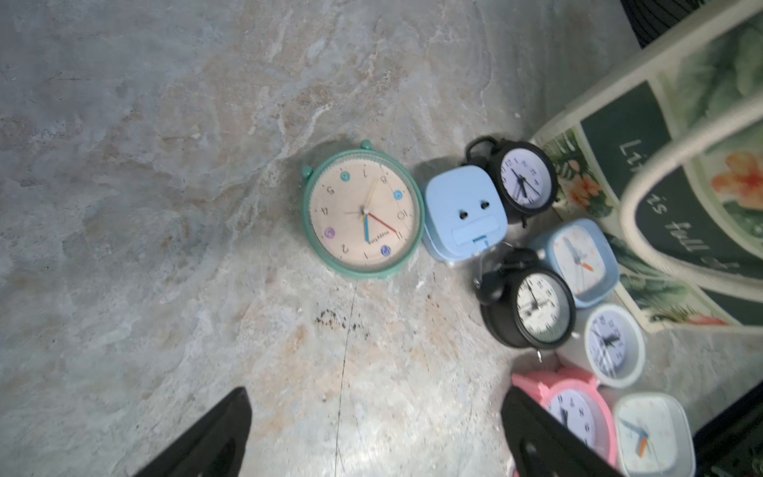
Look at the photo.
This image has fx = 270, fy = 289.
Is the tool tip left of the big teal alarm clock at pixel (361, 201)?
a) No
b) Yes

a

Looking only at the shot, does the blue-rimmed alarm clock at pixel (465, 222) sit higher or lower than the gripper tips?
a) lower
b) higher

b

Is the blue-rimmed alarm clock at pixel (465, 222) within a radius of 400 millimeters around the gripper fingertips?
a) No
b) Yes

b

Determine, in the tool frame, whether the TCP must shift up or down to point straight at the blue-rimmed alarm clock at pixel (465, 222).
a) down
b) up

a

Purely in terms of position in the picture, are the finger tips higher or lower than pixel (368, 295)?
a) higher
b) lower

b

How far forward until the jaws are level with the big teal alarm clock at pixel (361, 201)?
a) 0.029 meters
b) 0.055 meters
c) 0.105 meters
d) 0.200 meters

d

